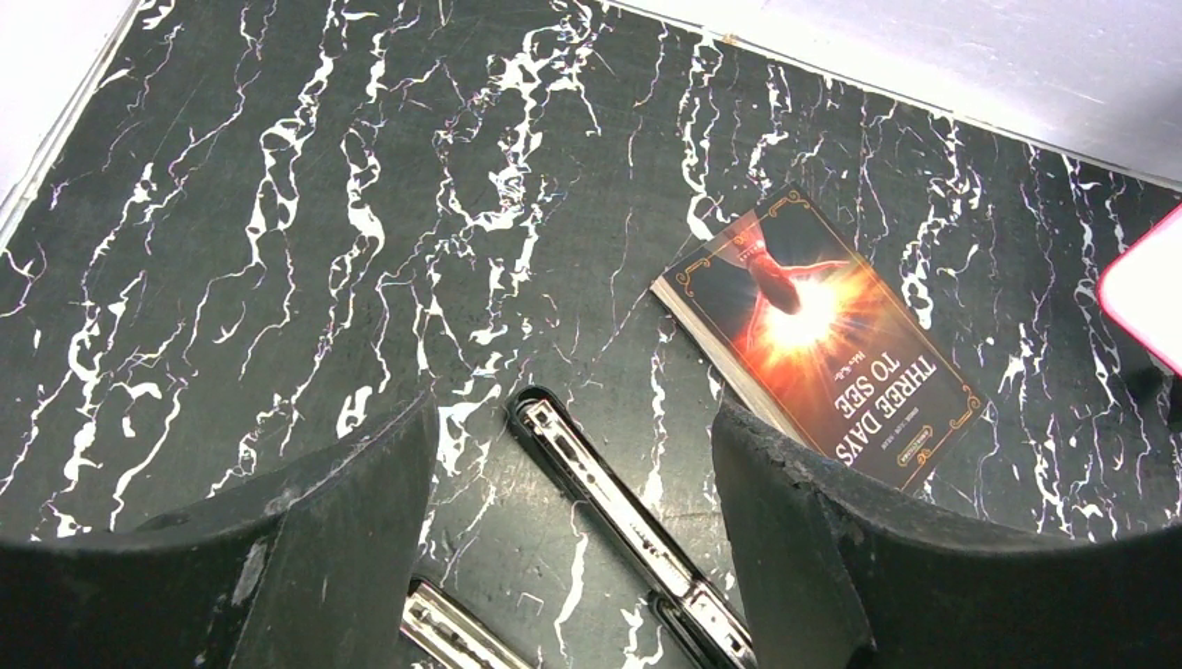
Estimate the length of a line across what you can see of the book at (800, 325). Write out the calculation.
True size ≈ 20.6 cm
Opposite edges: (721, 233), (928, 474)
Size in pixels = sqrt((928 - 721)^2 + (474 - 233)^2) = 318 px
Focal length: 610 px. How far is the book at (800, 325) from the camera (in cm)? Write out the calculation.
Distance from the camera = focal length * true size / size in pixels = 610 * 20.6 / 318 = 39.5 cm
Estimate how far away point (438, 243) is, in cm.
37.7
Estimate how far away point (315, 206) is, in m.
0.37
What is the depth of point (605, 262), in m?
0.40
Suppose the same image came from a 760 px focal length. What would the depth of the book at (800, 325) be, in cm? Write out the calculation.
Distance from the camera = focal length * true size / size in pixels = 760 * 20.6 / 318 = 49.2 cm
